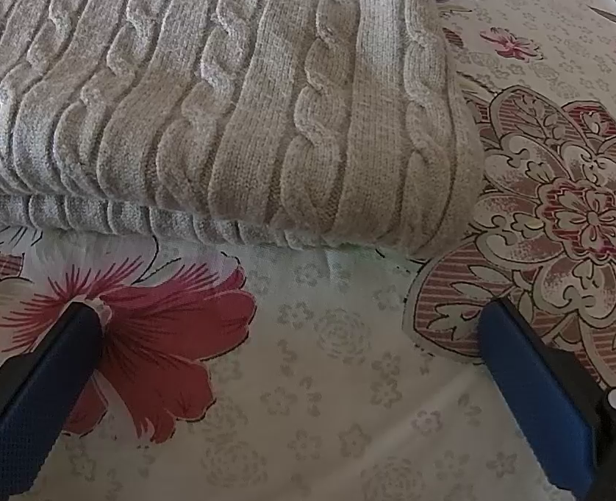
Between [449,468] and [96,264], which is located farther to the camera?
[96,264]

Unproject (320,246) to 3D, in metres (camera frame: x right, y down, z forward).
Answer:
(0.003, -0.001, 0.119)

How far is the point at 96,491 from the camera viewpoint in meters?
0.086

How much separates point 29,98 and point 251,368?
0.087 meters

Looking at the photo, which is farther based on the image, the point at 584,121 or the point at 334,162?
the point at 584,121

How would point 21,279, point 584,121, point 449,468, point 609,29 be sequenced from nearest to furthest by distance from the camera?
point 449,468 < point 21,279 < point 584,121 < point 609,29

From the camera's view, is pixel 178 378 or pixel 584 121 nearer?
pixel 178 378

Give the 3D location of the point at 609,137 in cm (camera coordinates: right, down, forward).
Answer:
(11.8, -3.9, 14.3)

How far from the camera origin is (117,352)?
105 mm

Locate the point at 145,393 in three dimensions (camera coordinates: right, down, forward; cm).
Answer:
(-3.8, 3.5, 10.0)

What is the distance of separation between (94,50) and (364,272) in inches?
3.71

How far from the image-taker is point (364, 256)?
11.8 centimetres

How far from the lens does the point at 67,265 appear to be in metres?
0.115

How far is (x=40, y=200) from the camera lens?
0.110 m

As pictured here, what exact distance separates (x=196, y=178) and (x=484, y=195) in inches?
3.31

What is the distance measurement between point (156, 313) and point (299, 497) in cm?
5.7

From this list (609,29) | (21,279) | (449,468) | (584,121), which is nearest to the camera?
(449,468)

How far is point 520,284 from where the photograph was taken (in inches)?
4.52

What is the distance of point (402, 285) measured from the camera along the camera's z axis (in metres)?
0.114

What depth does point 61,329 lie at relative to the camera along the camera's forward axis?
0.090 m

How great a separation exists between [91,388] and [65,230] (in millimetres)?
49

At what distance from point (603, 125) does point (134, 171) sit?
16.7cm

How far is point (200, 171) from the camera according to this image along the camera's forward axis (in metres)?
0.095
